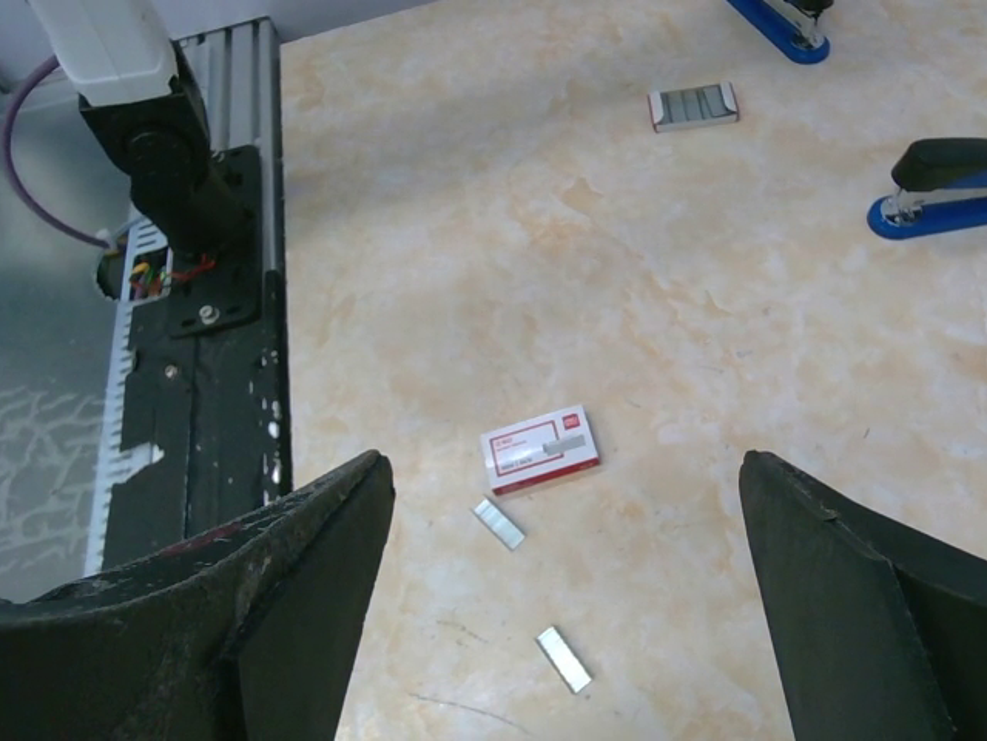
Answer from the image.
Set the gripper width for the small box at (538, 448): how wide is it? (in mm)
Around 40 mm

how long the small box at (538, 448) in real life
(in mm)
Around 68 mm

What's the spatial distance between the blue stapler at (969, 181) and the small box at (538, 448)? (in mm)
Around 330 mm

